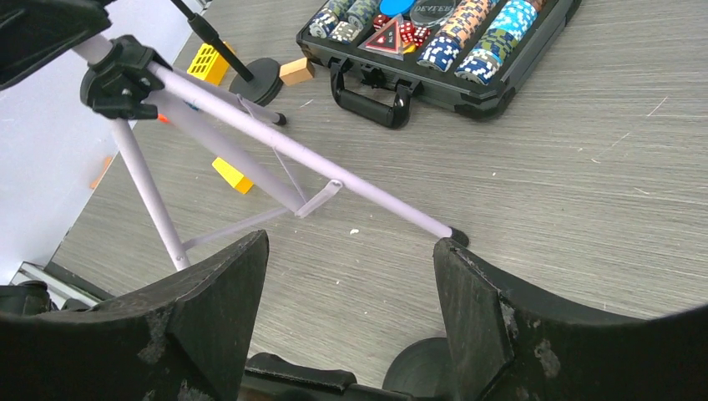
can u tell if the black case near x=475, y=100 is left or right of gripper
Right.
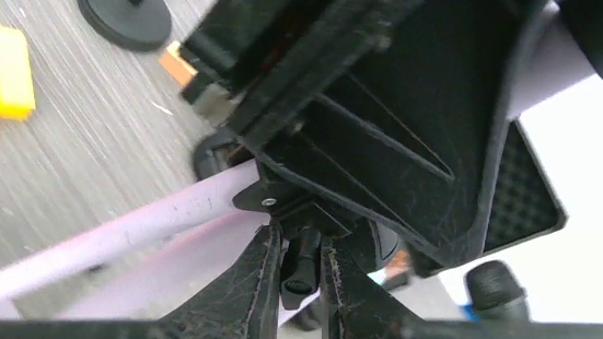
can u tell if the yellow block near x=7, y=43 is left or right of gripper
Left.
